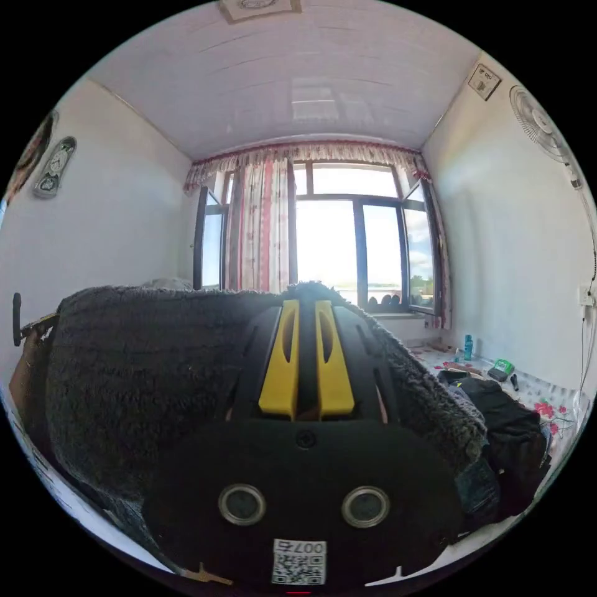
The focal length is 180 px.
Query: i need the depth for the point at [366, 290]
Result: 2.1 metres.
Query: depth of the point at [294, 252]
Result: 2.1 metres.
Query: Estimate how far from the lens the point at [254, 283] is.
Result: 2.1 metres.
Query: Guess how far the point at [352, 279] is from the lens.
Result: 2.2 metres.
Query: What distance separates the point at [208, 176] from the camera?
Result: 2.0 metres.
